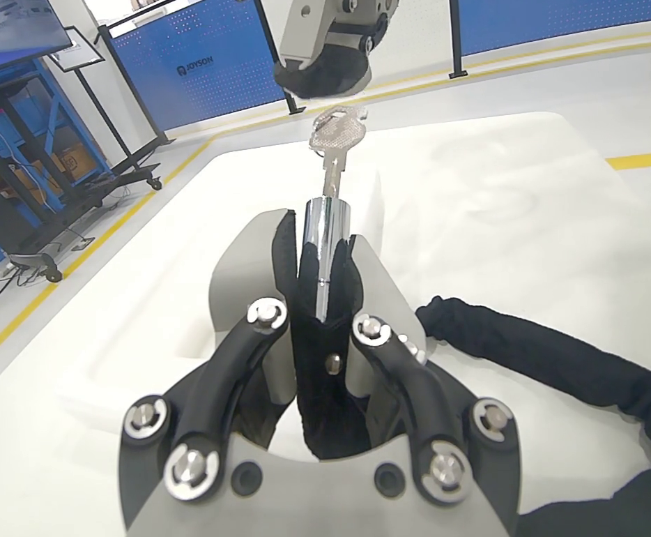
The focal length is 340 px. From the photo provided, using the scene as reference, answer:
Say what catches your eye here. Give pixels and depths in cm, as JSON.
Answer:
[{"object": "chrome lock cylinder", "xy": [325, 245], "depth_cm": 11.8}, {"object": "silver key", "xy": [337, 138], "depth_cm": 11.9}]

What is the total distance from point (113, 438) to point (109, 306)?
165 mm

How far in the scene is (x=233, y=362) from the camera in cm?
8.2

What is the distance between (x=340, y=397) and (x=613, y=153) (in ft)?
5.743

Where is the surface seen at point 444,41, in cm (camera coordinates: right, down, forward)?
(94.6, -179.6, 248.6)

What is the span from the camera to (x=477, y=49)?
2.396 metres

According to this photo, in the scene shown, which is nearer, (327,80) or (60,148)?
(327,80)

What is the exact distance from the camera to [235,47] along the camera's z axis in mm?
2780

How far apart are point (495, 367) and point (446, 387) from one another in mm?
163

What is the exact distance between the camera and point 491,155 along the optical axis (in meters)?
0.422

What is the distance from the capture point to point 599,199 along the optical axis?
0.316m

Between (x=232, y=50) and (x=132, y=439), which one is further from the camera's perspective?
(x=232, y=50)

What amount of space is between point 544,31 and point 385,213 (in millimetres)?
2894

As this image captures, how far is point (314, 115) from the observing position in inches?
111.20

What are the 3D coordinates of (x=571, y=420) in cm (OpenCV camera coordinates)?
(13.8, 8.6, 18.7)

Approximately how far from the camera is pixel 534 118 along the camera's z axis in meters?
0.471

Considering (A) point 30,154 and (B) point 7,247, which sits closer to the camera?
(B) point 7,247

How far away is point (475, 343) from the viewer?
0.221 m
